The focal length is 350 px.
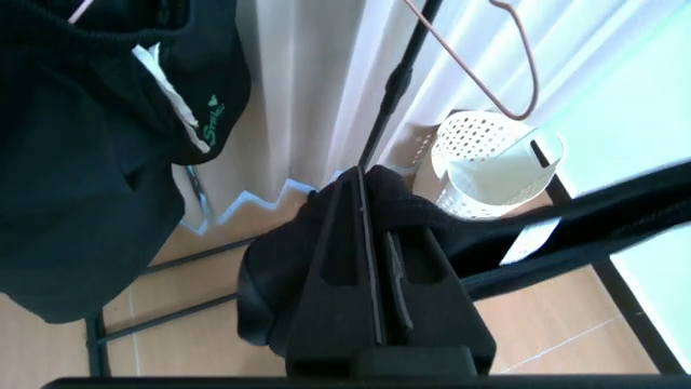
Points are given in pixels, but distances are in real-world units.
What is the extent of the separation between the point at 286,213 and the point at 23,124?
1.05 metres

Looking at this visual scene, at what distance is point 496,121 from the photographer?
4.170ft

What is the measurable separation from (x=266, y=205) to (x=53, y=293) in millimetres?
909

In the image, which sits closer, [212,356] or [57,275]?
[57,275]

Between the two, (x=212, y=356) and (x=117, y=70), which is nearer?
(x=117, y=70)

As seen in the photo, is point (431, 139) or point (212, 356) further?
point (431, 139)

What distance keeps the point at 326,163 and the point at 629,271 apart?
1179mm

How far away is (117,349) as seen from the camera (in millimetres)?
1002

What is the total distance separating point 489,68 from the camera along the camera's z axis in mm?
1004

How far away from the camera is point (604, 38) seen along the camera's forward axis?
1.05m

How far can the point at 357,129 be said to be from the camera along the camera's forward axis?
3.707ft

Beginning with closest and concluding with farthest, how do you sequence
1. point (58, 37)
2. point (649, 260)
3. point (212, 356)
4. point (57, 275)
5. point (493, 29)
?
point (58, 37) < point (57, 275) < point (493, 29) < point (212, 356) < point (649, 260)

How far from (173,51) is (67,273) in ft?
0.83

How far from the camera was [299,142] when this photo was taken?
1.07m

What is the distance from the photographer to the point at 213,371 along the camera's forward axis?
3.377 feet

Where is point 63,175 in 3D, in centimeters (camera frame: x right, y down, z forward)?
(-21.0, -1.4, 26.5)

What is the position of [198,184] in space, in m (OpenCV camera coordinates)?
(-0.389, -0.027, 0.958)

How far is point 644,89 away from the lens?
112.0 cm

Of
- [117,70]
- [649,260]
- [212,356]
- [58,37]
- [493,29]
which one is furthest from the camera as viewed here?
[649,260]

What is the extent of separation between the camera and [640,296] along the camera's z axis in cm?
126.3

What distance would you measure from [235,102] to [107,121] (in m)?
0.39

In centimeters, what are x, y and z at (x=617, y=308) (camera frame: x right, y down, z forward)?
(106.4, 44.3, 134.7)

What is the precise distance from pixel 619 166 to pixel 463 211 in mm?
620
